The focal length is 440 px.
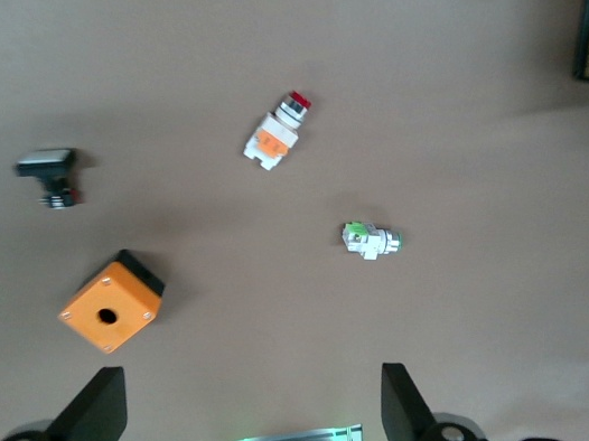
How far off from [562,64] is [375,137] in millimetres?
208

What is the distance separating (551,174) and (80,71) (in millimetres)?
526

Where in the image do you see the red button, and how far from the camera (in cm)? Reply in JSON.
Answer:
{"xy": [278, 133], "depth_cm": 43.6}

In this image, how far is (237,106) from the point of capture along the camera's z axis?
0.445 metres

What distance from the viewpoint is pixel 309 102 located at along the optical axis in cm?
44.9

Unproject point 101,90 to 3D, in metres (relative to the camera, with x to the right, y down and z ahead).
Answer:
(-0.194, -0.131, 0.426)

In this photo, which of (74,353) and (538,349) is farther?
(538,349)

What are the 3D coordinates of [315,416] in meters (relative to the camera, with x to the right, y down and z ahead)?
(0.030, 0.285, 0.635)

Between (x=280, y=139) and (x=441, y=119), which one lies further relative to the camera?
(x=441, y=119)

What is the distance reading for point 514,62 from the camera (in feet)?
1.476

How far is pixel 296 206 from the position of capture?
19.54 inches

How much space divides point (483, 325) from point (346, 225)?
25.2cm

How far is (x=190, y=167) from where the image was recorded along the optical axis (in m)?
0.467

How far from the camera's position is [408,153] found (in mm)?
482

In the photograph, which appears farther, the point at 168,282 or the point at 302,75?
the point at 168,282

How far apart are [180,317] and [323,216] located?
0.220 meters

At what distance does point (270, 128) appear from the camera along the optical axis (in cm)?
43.3

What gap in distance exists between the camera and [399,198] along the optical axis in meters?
0.503
